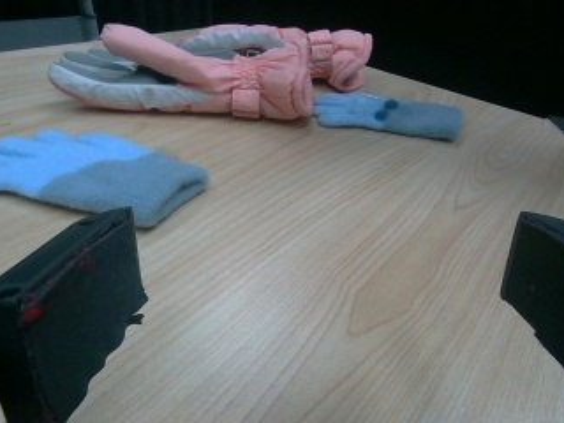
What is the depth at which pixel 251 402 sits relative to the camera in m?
0.129

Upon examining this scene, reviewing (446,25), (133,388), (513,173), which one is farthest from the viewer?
(446,25)

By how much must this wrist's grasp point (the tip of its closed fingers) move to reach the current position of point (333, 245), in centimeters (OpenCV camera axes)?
(1.6, 1.0, 8.6)

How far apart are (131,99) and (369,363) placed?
0.259 metres

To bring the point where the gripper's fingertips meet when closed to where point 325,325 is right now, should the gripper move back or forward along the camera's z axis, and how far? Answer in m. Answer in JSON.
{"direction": "forward", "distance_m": 0.045}

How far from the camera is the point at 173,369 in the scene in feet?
0.448

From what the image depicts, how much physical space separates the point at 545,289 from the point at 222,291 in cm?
12.2

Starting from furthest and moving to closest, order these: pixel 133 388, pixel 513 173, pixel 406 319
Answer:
pixel 513 173
pixel 406 319
pixel 133 388

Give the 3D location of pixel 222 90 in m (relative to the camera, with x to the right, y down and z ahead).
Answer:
(-0.046, -0.094, 0.298)

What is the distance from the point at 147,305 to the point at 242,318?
0.129 feet

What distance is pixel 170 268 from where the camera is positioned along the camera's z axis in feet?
0.577

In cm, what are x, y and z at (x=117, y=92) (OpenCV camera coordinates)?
(-12.7, -9.1, 29.4)

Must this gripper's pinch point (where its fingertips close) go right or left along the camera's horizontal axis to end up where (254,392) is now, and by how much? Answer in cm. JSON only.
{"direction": "left", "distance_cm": 2.0}

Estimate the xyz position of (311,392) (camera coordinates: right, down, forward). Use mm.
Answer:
(10, 64, 134)

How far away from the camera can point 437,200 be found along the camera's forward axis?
245 millimetres

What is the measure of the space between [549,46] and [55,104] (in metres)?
0.499

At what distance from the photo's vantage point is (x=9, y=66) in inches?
14.99

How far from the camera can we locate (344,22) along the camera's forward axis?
556 mm

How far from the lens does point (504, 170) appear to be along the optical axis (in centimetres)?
29.0

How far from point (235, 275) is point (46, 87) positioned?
28.9 cm

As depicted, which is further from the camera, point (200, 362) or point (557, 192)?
point (557, 192)

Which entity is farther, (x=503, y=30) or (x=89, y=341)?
(x=503, y=30)

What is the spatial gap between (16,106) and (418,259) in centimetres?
32.1

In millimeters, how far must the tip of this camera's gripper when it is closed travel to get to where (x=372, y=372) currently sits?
64

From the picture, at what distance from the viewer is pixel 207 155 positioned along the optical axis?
265mm

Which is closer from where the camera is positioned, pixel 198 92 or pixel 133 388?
pixel 133 388

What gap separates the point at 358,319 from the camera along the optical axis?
0.531 feet
